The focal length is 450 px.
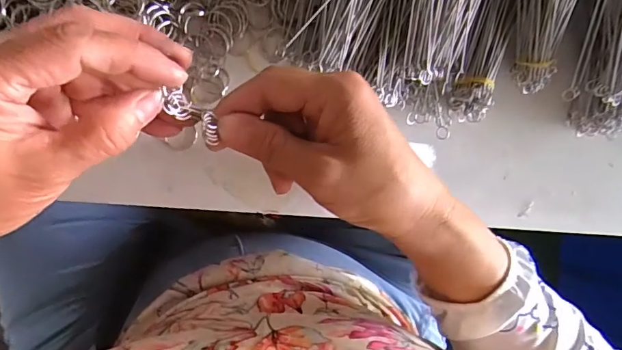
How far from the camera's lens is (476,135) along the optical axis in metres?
0.385

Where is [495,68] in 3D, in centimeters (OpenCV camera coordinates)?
(14.6, -8.4, 35.9)

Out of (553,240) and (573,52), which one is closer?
(573,52)

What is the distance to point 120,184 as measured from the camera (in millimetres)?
366

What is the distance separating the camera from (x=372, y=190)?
21.1 cm

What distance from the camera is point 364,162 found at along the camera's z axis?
209 millimetres

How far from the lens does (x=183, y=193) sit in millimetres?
356

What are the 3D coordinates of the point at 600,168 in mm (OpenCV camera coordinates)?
(260, -6, 405)

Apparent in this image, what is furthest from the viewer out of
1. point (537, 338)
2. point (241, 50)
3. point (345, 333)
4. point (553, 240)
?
point (553, 240)

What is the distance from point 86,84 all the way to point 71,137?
0.036m

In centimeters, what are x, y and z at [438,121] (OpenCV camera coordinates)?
(10.3, -4.3, 36.4)

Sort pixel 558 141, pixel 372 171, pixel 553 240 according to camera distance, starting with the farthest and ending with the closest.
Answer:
1. pixel 553 240
2. pixel 558 141
3. pixel 372 171

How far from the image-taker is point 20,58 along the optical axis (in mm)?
165

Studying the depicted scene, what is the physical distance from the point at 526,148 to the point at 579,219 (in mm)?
78

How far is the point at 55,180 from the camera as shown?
190 millimetres

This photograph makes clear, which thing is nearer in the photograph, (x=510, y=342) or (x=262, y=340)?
(x=262, y=340)

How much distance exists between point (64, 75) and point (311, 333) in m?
0.169

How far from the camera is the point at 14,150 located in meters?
0.177

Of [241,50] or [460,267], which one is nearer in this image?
[460,267]

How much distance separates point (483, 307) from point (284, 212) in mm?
165

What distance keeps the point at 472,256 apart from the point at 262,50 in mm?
224

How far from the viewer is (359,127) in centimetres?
21.0

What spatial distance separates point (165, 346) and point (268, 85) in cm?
14.6
